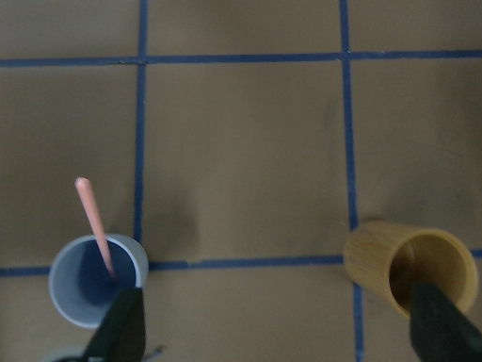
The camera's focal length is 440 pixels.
**From the fingertips, how far forward (along the gripper axis) is the bamboo cup at pixel (389, 255)?
(A) 1.3 inches
(B) 2.4 inches
(C) 8.3 inches
(D) 4.4 inches**
C

**Which way to the bamboo cup at pixel (389, 255) from the tool tip, left or right?
(A) left
(B) right**
B

